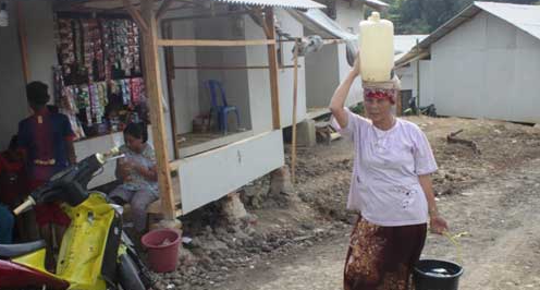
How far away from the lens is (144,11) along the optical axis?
4973 mm

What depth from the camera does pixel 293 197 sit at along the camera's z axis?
312 inches

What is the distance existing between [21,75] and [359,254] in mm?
3765

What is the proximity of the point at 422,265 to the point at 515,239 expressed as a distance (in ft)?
9.53

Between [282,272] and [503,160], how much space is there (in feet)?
24.6

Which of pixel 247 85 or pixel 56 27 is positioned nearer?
pixel 56 27

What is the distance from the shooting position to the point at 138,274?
3901mm

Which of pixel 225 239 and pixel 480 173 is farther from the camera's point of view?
pixel 480 173

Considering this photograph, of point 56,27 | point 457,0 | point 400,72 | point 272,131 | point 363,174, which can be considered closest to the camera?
point 363,174

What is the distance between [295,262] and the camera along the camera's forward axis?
563 centimetres

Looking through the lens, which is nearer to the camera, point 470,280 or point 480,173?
point 470,280

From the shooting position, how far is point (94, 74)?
21.3ft

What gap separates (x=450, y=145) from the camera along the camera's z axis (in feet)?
40.1

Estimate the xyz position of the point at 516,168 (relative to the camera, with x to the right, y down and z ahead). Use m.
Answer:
(4.59, 0.44, 10.47)

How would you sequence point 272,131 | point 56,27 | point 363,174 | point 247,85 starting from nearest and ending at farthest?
point 363,174 → point 56,27 → point 272,131 → point 247,85

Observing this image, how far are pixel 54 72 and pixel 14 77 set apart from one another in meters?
0.44

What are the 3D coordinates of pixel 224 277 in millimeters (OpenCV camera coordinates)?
(-425, 1241, 5207)

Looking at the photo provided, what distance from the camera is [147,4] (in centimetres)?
492

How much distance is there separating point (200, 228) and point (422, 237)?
11.1 feet

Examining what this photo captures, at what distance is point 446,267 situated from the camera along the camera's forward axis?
3719mm

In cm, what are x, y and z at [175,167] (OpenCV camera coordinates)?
(-94, 22, 551)

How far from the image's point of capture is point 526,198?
7.97 m

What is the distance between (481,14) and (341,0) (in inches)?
172
